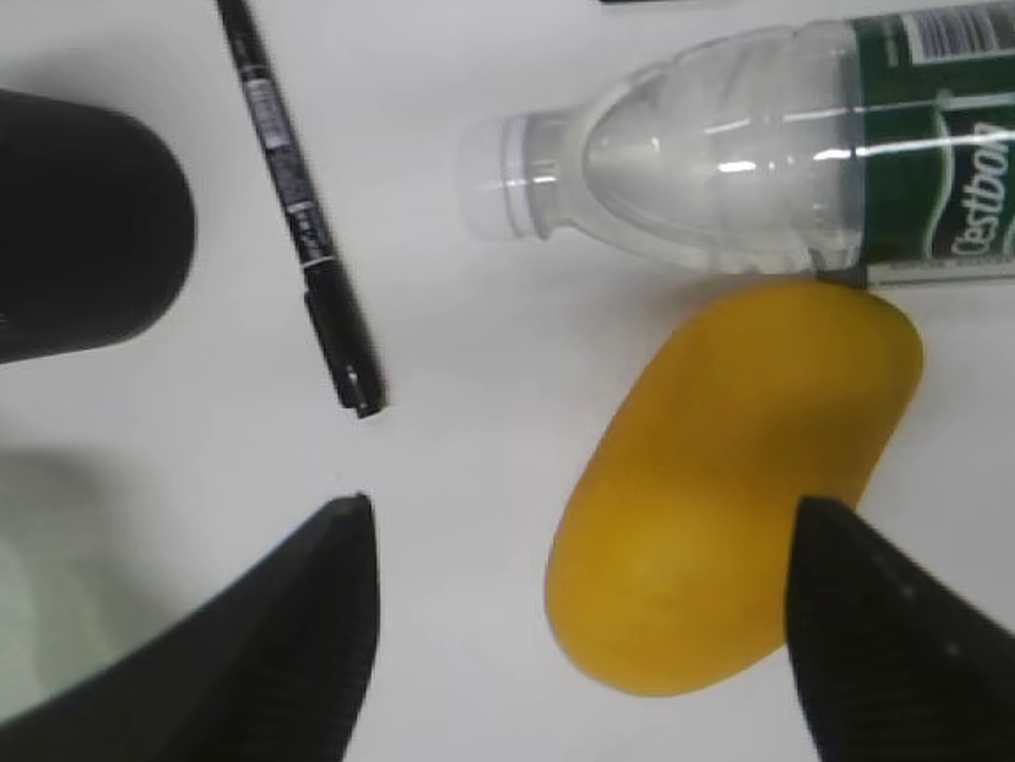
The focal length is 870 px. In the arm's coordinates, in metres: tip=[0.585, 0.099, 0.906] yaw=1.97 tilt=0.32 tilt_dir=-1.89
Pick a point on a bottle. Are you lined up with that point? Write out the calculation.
Bottle: at (938, 138)
Spot straight below the gripper: (662, 423)
Error right in the picture ≈ 0.055 m
Error up in the picture ≈ 0.065 m
Picture right, in the arm's axes = (cos(yaw), sin(yaw)) = (cos(1.97), sin(1.97)) = (-0.389, 0.921)
Picture up, in the arm's axes = (-sin(yaw), cos(yaw)) = (-0.921, -0.389)
Move = error right × picture right + error up × picture up = 0.055 × (-0.389, 0.921) + 0.065 × (-0.921, -0.389) = (-0.081, 0.025) m
Goal = tip + move = (0.585, 0.099) + (-0.081, 0.025) = (0.504, 0.124) m
Length of the move = √((-0.081)² + 0.025²) = 0.085 m
Lined up (within 0.02 m)? 0.085 ≥ 0.02, so no
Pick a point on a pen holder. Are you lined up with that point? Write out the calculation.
Pen holder: at (92, 207)
Spot straight below the gripper: (662, 423)
Error right in the picture ≈ -0.157 m
Error up in the picture ≈ 0.048 m
Picture right, in the arm's axes = (cos(yaw), sin(yaw)) = (cos(1.97), sin(1.97)) = (-0.389, 0.921)
Picture up, in the arm's axes = (-sin(yaw), cos(yaw)) = (-0.921, -0.389)
Move = error right × picture right + error up × picture up = -0.157 × (-0.389, 0.921) + 0.048 × (-0.921, -0.389) = (0.017, -0.163) m
Goal = tip + move = (0.585, 0.099) + (0.017, -0.163) = (0.602, -0.064) m
Length of the move = √(0.017² + (-0.163)²) = 0.164 m
Lined up (within 0.02 m)? 0.164 ≥ 0.02, so no
